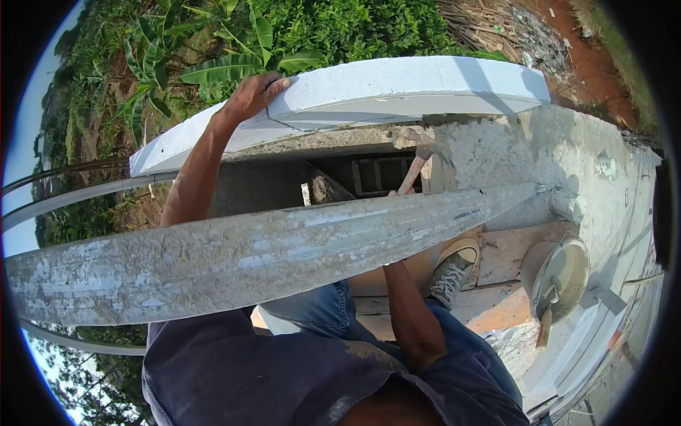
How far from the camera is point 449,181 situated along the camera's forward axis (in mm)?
586

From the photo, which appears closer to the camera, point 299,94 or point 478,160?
point 299,94

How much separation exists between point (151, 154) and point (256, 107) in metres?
0.422

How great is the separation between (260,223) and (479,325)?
30.55 inches

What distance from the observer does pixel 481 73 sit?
27.4 centimetres

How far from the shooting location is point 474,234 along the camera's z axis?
49.2 cm

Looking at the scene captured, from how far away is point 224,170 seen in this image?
105.3cm

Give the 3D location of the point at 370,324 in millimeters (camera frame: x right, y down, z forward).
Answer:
(106, 355, 641)

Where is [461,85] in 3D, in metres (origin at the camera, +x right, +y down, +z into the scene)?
(0.219, -0.231, 0.291)

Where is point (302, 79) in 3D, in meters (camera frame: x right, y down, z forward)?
(-0.064, -0.247, 0.340)

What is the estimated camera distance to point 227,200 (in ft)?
3.838

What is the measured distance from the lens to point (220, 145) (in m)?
0.299

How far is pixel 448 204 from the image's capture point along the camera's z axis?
0.446 ft

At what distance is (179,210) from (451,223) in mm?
316

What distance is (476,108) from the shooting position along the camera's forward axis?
0.465m

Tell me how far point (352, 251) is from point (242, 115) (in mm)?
336

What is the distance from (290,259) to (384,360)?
28.8cm

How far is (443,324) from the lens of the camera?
0.377 meters

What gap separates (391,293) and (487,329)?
49.4 centimetres
